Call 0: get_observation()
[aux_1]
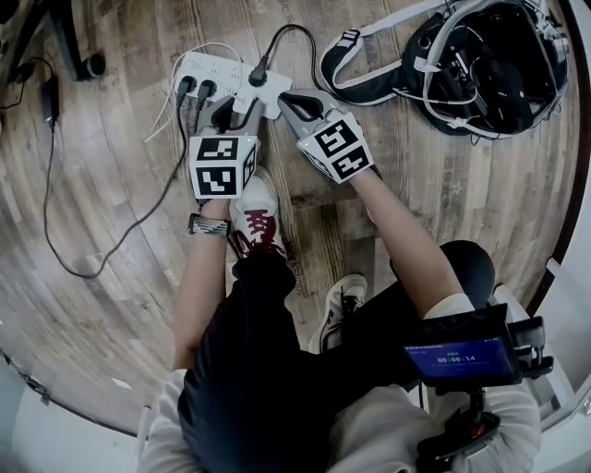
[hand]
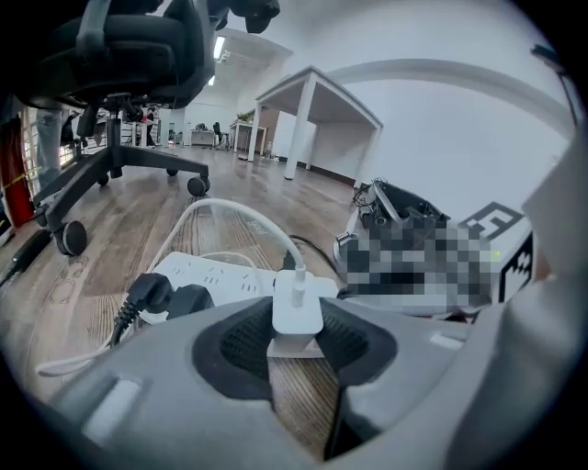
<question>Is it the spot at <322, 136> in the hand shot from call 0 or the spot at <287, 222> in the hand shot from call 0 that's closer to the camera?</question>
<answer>The spot at <287, 222> in the hand shot from call 0.</answer>
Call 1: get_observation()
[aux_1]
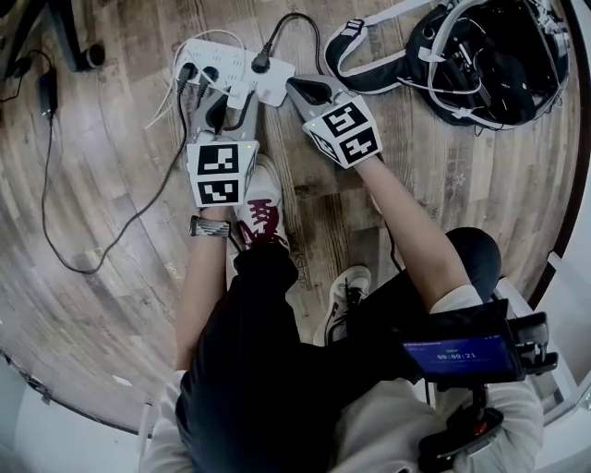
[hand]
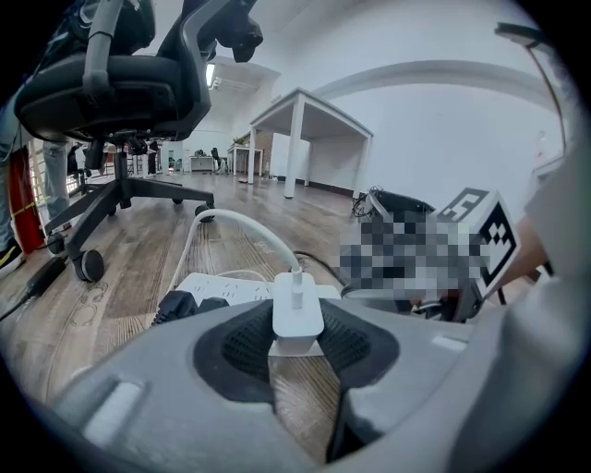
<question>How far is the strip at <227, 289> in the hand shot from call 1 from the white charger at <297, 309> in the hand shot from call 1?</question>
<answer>12.9 cm.</answer>
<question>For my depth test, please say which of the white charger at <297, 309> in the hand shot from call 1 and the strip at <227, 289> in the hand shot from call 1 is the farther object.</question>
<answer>The strip.</answer>
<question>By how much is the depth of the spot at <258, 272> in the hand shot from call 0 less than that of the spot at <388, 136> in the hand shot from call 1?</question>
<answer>90.7 cm.</answer>
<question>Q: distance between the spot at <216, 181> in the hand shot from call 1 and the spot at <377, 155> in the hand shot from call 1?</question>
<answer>198.6 cm.</answer>
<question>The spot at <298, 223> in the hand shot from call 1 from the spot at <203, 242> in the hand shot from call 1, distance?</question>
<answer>32.8 cm.</answer>
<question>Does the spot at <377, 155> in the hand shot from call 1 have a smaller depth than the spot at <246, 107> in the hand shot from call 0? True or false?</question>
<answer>True.</answer>
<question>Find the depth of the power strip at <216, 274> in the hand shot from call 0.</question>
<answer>14.6 cm.</answer>
